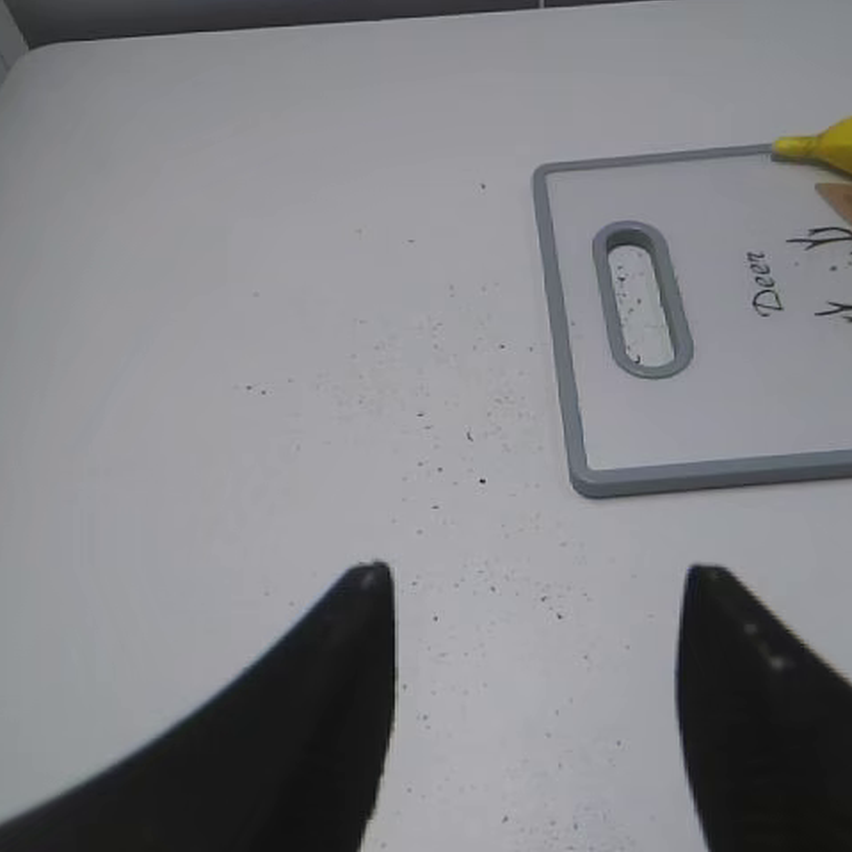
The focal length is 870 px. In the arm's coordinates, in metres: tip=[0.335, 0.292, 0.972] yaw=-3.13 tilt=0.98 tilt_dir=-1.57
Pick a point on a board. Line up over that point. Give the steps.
Board: at (694, 434)
Where the gripper would land: below the image
Error right in the image ≈ 0.078 m
Error up in the image ≈ 0.177 m
Image right, in the arm's axes = (cos(yaw), sin(yaw)) = (cos(-3.13), sin(-3.13)) = (-1.000, -0.012)
Image up, in the arm's axes = (-sin(yaw), cos(yaw)) = (0.012, -1.000)
Move = error right * image right + error up * image up = 0.078 * (-1.000, -0.012) + 0.177 * (0.012, -1.000) = (-0.076, -0.178) m
Goal = tip + move = (0.335, 0.292) + (-0.076, -0.178) = (0.259, 0.114) m
Length of the move = sqrt((-0.076)^2 + (-0.178)^2) = 0.194 m
Lined up before the move (within 0.02 m)? 0.194 >= 0.02, so no
